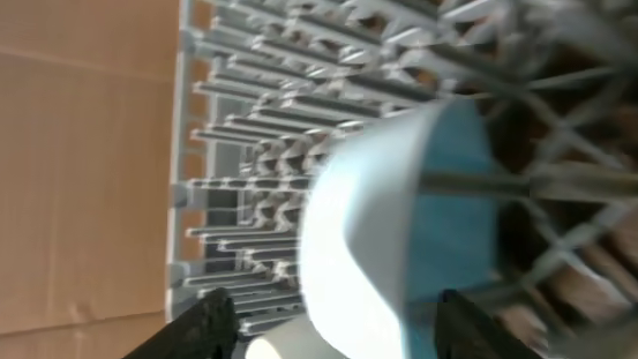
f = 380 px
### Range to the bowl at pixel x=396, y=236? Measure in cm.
12.5

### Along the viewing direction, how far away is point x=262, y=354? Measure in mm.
216

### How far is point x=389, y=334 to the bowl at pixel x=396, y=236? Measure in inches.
1.3

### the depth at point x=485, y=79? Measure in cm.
18.2

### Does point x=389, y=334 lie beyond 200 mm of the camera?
no

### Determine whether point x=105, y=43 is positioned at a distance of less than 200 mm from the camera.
no

